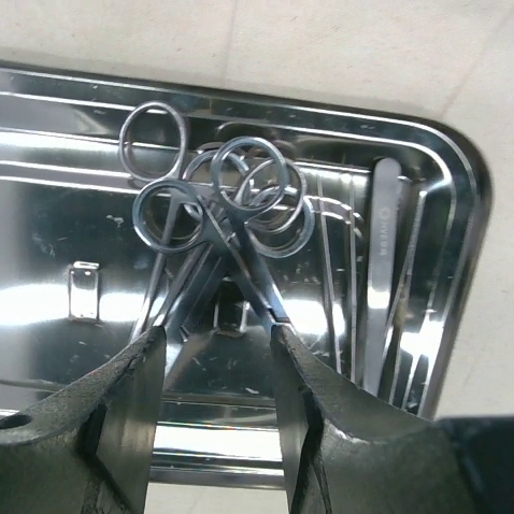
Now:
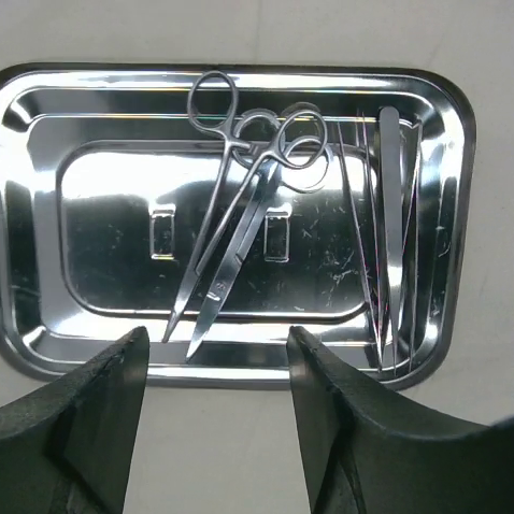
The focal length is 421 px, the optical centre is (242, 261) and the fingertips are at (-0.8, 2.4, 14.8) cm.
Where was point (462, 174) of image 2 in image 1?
[466, 250]
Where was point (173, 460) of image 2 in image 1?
out of view
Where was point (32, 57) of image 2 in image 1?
out of view
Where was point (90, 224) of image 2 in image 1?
out of view
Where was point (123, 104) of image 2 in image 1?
[34, 118]
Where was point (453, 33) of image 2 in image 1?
[478, 78]
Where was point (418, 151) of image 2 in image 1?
[417, 217]
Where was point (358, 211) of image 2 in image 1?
[336, 283]
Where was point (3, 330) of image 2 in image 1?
out of view
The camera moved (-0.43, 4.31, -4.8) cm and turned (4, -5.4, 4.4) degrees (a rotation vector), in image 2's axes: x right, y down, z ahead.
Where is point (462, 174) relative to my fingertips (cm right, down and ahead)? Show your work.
In image 1: (466, 250)
Lens distortion: small
Without the rotation = (466, 250) rotated by (-4, 5.4, -4.4) degrees = (519, 260)
Shift in y = 260 - 174 = 86 px
Pixels from centre = 260 - 261 = -1 px
Depth = (focal length × move down - pixels from centre × move ahead) / shift = (421 × 4.31 - (-1) × (-4.8)) / 86 = (1814.51 - 4.8) / 86 = 1809.71 / 86 = 21.0 cm
Right of the camera = (x - centre x) × depth / focal length = (462 - 242) × 21.0 / 421 = 11.0 cm
Down from the camera = (y - centre y) × depth / focal length = (174 - 261) × 21.0 / 421 = -4.3 cm
Offset = (right, down, depth) - fingertips = (11.0, -4.3, 21.0) - (-0.8, 2.4, 14.8) = (11.8, -6.7, 6.2) cm
If I closed now, would that point be between the fingertips? no
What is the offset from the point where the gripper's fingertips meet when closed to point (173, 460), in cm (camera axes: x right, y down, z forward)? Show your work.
In image 1: out of view, so can't triangulate
Estimated depth ≈ 24.7 cm
Right of the camera = (x - centre x) × depth / focal length = (173 - 242) × 24.7 / 421 = -4.0 cm
Down from the camera = (y - centre y) × depth / focal length = (460 - 261) × 24.7 / 421 = 11.7 cm
Offset = (right, down, depth) - fingertips = (-4.0, 11.7, 24.7) - (-0.8, 2.4, 14.8) = (-3.2, 9.3, 9.9) cm
If I closed now, would that point be between the fingertips? no
